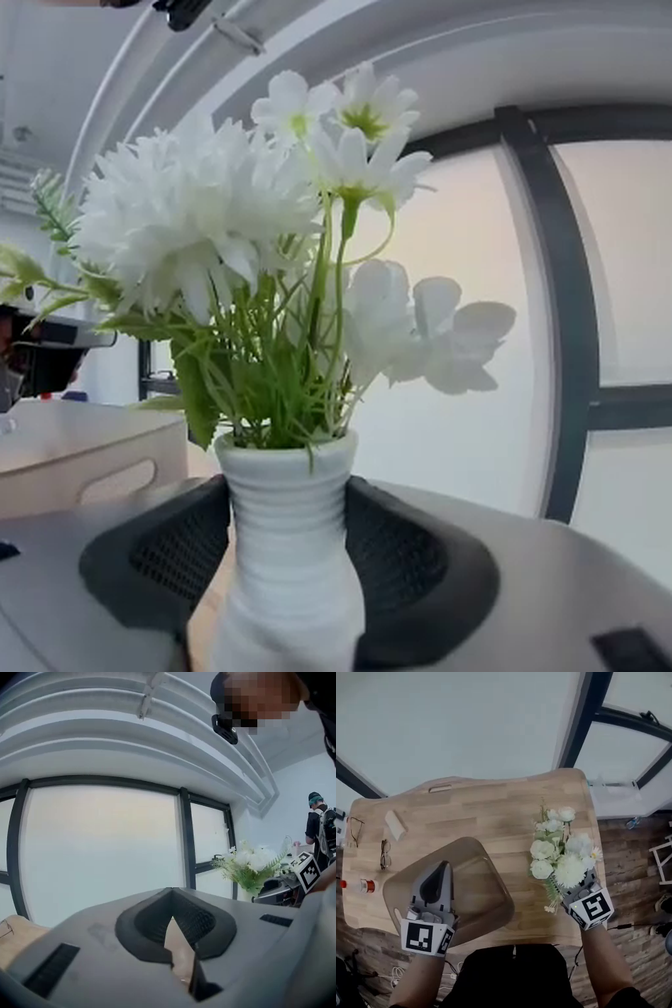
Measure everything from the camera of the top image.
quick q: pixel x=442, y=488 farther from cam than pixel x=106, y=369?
nope
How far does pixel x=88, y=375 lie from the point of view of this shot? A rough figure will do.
The z-distance from the camera to pixel x=88, y=375 is 168 cm.
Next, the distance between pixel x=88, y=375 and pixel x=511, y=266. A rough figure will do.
Taking depth into account, pixel x=88, y=375 and pixel x=511, y=266 are 299 cm apart.
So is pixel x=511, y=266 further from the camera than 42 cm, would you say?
yep
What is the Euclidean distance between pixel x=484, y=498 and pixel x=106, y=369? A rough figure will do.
Measured in 3D, the distance from pixel x=484, y=498 to pixel x=106, y=369 is 255 cm.
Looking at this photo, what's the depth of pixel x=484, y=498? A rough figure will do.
The camera is separated from pixel x=484, y=498 by 64 cm.
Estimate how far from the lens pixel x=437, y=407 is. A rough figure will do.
Pixel x=437, y=407 appears at a camera distance of 75 cm.
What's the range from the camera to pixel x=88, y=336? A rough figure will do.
Relative to the camera, pixel x=88, y=336 sits at a depth of 19 cm.
